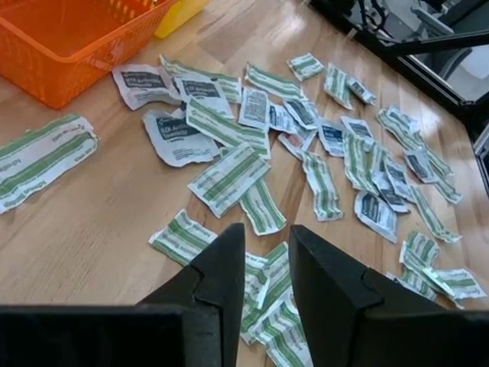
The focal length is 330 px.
For a straight-on approach to the orange basket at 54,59, shift the end effector 4 inches left and 2 inches up.
For the fingers to line up with the green-striped adhesive bandage packet at 17,169, the hand should shift 6 inches left.
Measured from the camera, the green-striped adhesive bandage packet at 17,169 is 8 inches away.
Along the camera's viewing axis, the orange basket is 7 inches out.
